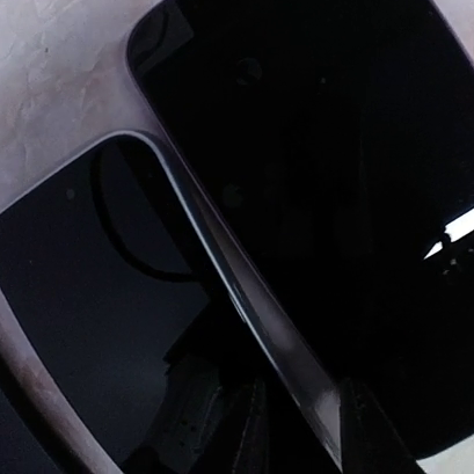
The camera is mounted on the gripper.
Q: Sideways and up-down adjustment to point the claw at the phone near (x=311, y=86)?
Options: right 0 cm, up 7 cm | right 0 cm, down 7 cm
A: right 0 cm, up 7 cm
